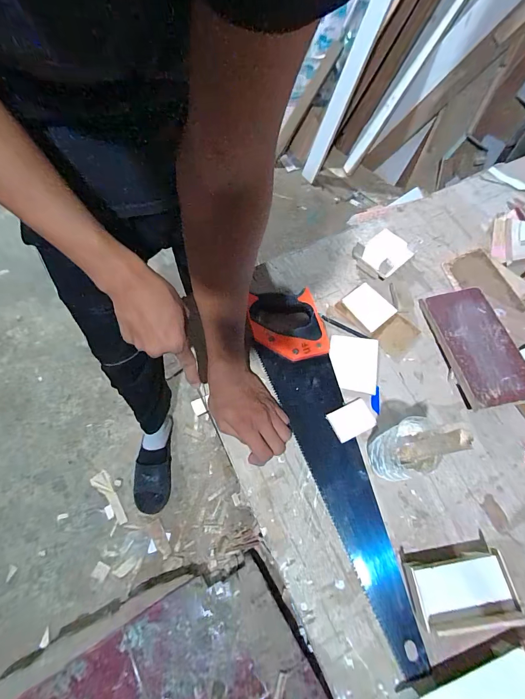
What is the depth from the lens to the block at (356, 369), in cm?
51.6
